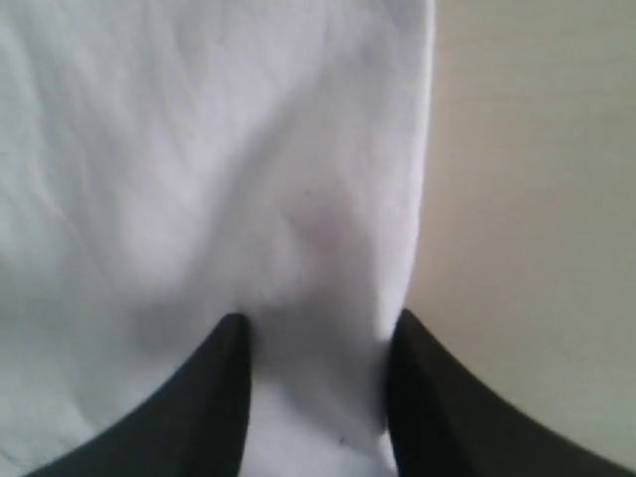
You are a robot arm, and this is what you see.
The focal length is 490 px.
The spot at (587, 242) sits 4.1 inches from the camera.
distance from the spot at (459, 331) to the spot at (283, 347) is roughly 1.8 inches
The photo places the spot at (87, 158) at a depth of 4.5 inches.
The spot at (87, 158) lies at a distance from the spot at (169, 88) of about 1.2 inches.
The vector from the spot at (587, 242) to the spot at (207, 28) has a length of 3.5 inches.
